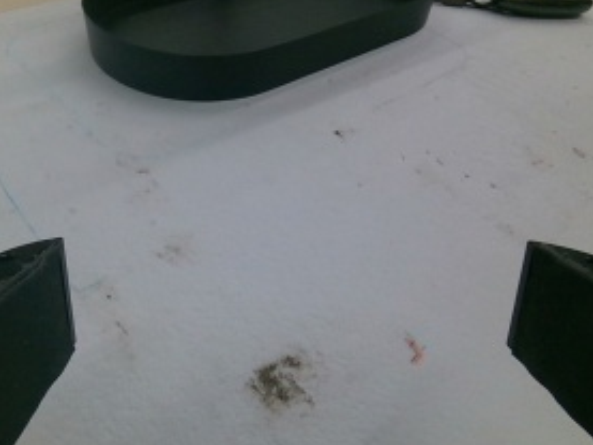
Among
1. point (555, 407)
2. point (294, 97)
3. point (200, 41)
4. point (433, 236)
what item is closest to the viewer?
point (555, 407)

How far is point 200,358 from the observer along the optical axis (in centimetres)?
17.0

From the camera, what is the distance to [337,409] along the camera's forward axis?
16.6cm

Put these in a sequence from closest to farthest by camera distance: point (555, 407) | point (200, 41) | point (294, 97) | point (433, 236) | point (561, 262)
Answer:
point (561, 262), point (555, 407), point (433, 236), point (294, 97), point (200, 41)

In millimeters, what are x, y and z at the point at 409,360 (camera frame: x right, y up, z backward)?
(43, -53, -184)

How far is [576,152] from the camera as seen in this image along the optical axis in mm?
300

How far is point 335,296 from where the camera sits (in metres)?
0.199

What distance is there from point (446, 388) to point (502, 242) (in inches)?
3.51

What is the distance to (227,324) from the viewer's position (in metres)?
0.182

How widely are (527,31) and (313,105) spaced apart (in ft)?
0.786

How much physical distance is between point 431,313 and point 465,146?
0.128 meters

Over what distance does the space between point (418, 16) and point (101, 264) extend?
30.6 cm

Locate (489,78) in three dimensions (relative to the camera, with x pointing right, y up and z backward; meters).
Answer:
(0.137, 0.104, -0.352)

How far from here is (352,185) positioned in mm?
249

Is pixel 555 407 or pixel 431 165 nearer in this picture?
pixel 555 407

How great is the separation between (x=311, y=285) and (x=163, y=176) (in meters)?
0.095

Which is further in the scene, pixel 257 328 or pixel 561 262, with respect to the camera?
pixel 257 328

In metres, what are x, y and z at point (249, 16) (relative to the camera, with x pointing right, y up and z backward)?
(-0.038, 0.162, -0.365)

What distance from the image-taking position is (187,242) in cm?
20.6

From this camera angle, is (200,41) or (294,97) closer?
(294,97)

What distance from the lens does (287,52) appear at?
0.951ft

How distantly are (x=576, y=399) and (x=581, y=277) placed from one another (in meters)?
0.022

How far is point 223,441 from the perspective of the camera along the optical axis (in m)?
0.151
